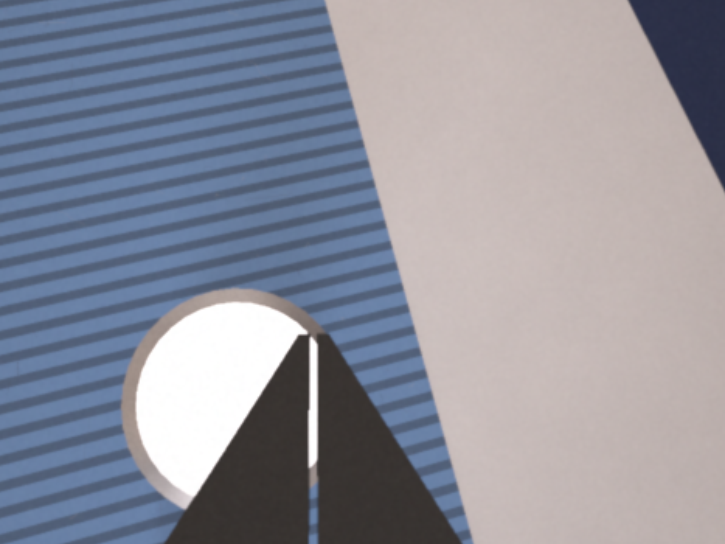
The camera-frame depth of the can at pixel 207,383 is 5.9 inches.
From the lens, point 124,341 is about 10.8 inches away.
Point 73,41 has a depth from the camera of 11.4 inches.
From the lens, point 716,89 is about 54.3 inches away.
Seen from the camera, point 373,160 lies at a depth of 12.2 inches.
